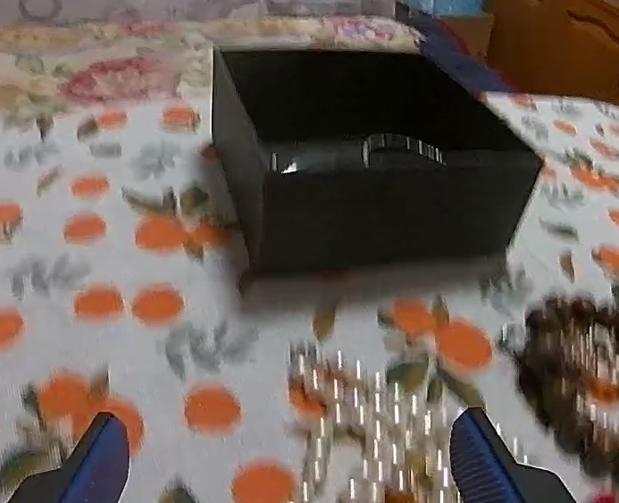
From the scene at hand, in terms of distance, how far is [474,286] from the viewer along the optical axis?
0.806 feet

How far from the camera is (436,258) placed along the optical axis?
9.90 inches

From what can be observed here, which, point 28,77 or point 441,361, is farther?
point 28,77

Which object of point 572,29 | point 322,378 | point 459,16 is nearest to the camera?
point 322,378

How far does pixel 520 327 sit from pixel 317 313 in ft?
0.296

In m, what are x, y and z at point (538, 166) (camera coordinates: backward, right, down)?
(-0.230, 0.103, -0.039)

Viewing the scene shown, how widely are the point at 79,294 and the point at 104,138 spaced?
0.132 m

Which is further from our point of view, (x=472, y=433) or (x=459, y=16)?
(x=459, y=16)

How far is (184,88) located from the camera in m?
1.036

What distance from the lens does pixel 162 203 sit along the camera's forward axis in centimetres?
26.5

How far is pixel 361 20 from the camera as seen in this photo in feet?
4.843

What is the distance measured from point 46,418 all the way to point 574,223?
0.951ft

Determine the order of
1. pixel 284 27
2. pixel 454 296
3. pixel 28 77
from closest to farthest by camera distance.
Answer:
pixel 454 296 < pixel 28 77 < pixel 284 27

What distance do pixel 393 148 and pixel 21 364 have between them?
22.2cm

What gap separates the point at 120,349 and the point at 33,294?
5.1 cm

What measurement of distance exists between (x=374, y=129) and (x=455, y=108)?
0.198 ft

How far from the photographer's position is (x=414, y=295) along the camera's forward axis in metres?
0.236

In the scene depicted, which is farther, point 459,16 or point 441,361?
point 459,16

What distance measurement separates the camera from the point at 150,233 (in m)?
0.247

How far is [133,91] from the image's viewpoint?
101.4 cm

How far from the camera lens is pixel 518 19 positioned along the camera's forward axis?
68.88 inches

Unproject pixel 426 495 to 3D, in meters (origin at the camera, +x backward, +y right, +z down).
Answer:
(-0.164, 0.039, 0.079)

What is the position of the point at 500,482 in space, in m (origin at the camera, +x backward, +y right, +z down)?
(-0.089, 0.035, 0.041)
